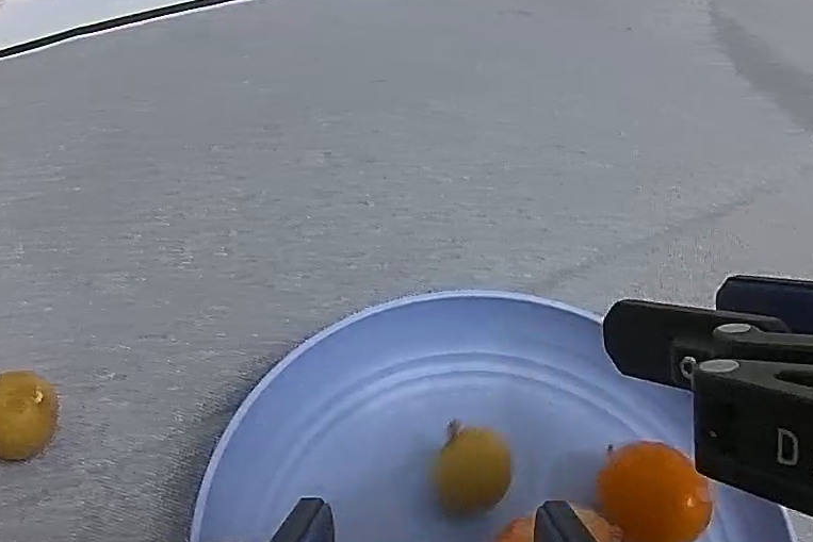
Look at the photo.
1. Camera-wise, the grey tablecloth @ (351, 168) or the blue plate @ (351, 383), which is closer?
the blue plate
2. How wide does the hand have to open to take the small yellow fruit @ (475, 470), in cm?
3 cm
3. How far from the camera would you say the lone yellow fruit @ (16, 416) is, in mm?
220 mm
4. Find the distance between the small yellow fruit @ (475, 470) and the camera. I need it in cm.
26 cm
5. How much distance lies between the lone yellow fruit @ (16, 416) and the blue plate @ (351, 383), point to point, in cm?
11 cm
